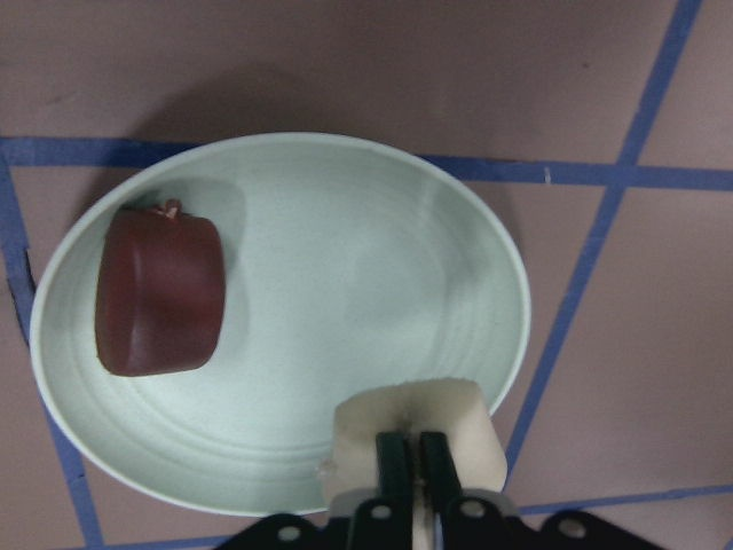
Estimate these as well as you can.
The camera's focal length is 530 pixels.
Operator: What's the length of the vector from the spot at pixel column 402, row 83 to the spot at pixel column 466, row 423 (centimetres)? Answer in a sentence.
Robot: Taking depth into account, the spot at pixel column 402, row 83 and the spot at pixel column 466, row 423 are 12.0 centimetres apart.
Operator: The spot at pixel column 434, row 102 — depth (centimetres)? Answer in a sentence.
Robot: In this image, the depth of the spot at pixel column 434, row 102 is roughly 19.7 centimetres.
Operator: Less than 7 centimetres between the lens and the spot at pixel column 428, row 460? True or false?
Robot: false
